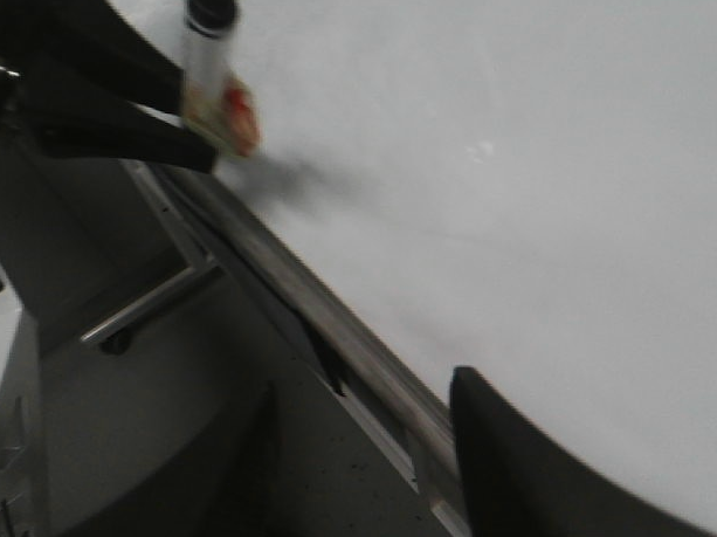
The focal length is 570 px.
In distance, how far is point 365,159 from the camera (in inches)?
10.61

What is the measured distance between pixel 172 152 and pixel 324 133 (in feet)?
0.25

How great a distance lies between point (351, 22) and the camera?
27.0 centimetres

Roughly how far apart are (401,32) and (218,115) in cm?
8.8

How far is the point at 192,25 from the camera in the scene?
198 mm

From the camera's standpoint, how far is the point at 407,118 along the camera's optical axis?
0.25 m

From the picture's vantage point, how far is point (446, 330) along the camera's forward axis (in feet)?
0.81

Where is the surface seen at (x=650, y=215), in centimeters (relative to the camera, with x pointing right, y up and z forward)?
(9.5, 1.7, 18.6)

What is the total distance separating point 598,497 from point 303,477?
1172mm

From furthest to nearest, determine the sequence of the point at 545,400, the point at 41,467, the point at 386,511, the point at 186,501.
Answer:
the point at 386,511
the point at 41,467
the point at 545,400
the point at 186,501

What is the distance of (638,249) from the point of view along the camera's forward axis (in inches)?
7.48

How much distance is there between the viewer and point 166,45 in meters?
0.37

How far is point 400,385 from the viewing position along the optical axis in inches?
9.37

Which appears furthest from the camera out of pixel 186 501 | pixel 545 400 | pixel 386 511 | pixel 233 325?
pixel 233 325

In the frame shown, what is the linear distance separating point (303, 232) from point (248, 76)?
0.10 meters

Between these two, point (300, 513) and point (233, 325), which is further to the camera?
point (233, 325)

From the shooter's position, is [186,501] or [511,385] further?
[511,385]

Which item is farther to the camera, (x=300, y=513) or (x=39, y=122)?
(x=300, y=513)

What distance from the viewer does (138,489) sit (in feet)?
0.24

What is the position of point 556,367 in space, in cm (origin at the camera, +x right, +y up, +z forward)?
(7.3, -3.7, 21.2)

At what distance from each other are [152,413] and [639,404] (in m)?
1.30

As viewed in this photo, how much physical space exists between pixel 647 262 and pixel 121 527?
175mm

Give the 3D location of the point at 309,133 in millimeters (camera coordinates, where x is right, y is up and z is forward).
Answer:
(-25, 69, 293)
